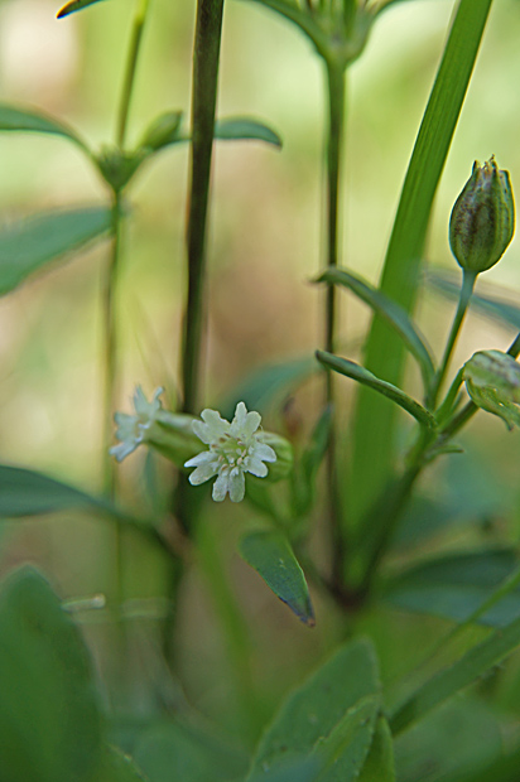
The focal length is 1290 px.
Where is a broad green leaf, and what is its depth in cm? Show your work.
Position in the image: (317, 706)
Opposite edges: (248, 781), (372, 647)
Size in pixels = √((372 − 248)² + (781 − 647)²) = 183 px
Actual size ≈ 1.7 cm
Depth = focal length × actual size ÷ size in pixels = 1290 × 1.7 ÷ 183 = 12.0 cm
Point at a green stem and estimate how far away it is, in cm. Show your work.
Position in the image: (332, 294)
Opposite edges: (332, 63), (336, 582)
Size in pixels = √((336 − 332)² + (582 − 63)²) = 519 px
Actual size ≈ 5.2 cm
Depth = focal length × actual size ÷ size in pixels = 1290 × 5.2 ÷ 519 = 12.9 cm
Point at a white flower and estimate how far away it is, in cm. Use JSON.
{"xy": [230, 452], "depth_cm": 11.7}
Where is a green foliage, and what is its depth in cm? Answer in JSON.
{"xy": [279, 570], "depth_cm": 10.6}
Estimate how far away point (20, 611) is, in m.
0.109
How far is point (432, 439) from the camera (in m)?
0.117
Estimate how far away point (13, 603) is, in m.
0.109
